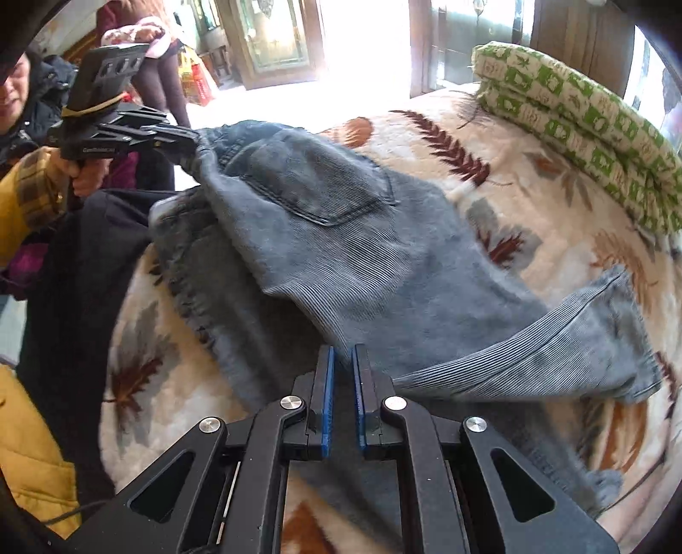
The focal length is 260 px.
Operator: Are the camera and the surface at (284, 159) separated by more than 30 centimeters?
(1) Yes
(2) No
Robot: (2) No
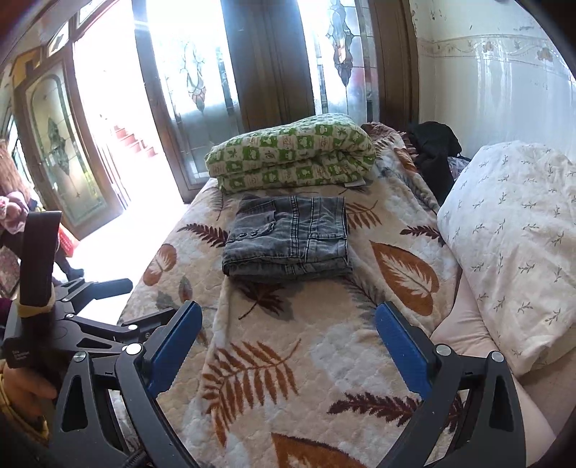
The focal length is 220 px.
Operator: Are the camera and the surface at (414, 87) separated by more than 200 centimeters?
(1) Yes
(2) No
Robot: (2) No
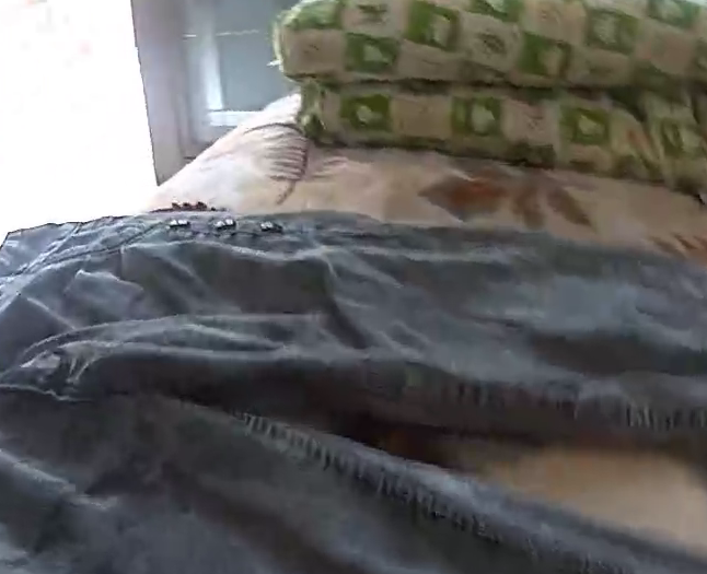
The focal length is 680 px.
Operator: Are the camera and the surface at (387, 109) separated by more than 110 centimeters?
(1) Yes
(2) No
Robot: (2) No
